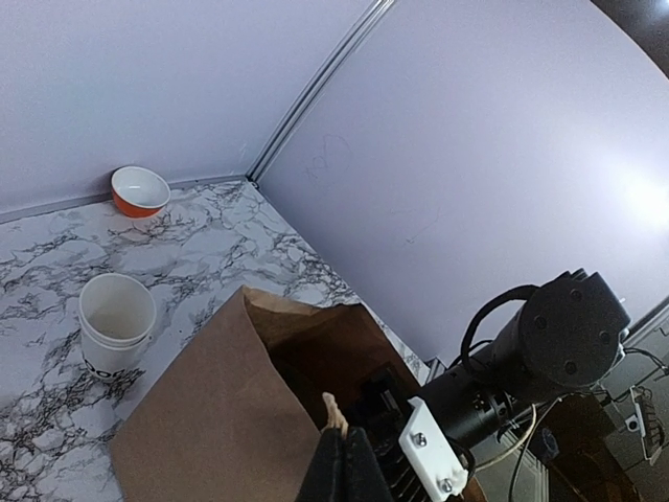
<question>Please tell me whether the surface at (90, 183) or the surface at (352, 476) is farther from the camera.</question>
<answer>the surface at (90, 183)</answer>
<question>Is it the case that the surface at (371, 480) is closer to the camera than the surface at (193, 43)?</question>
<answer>yes</answer>
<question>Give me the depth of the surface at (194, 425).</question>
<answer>213 mm</answer>
